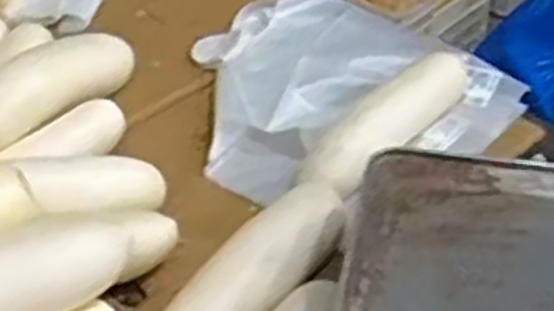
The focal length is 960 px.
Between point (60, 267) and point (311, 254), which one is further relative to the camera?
point (311, 254)

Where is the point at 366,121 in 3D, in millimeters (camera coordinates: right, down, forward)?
(81, -31, 878)

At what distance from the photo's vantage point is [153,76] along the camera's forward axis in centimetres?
101.8

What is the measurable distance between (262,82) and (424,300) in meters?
0.355

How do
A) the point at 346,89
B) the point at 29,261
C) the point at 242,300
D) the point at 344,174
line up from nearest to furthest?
the point at 29,261
the point at 242,300
the point at 344,174
the point at 346,89

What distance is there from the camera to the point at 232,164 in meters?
0.896

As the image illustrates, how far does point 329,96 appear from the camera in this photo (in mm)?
940

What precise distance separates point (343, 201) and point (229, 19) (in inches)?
13.43

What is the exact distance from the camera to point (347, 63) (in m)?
0.955

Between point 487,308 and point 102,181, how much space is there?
335 mm

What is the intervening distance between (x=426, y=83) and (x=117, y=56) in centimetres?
30.6

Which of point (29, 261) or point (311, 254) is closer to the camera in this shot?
point (29, 261)

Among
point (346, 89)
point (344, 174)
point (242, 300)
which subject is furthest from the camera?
point (346, 89)

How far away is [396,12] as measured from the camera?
2043 mm

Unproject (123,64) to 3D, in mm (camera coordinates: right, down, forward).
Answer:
(-154, -91, 953)

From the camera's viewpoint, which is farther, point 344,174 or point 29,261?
point 344,174

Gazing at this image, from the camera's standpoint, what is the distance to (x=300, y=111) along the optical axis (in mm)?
926

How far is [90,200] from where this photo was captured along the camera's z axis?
792mm

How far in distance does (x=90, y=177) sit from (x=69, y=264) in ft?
0.433

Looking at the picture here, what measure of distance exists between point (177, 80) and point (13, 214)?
0.334 meters

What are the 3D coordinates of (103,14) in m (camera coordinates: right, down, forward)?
(-0.199, -0.161, 1.089)

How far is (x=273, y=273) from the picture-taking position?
2.461ft

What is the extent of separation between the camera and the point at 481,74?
98.0cm
